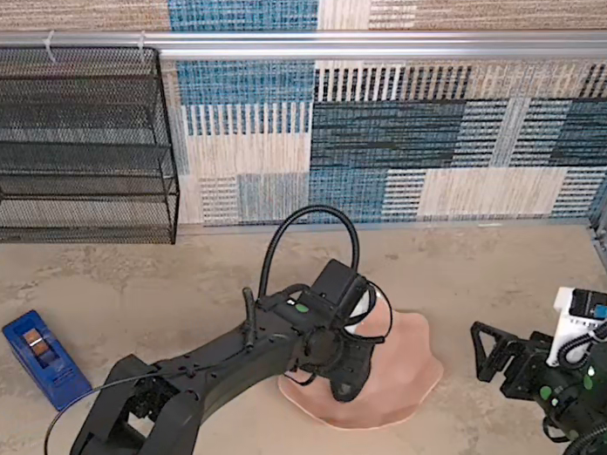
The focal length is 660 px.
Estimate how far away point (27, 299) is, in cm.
113.8
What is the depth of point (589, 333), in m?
0.71
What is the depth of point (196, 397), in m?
0.58
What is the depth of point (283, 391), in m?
0.93
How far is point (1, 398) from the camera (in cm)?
101.9
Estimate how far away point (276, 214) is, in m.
1.25
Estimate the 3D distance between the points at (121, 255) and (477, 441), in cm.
68.1
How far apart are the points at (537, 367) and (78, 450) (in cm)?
50.3
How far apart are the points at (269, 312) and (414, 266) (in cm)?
54.9
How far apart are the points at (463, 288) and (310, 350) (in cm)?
51.4
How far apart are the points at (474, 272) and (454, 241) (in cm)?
7.8
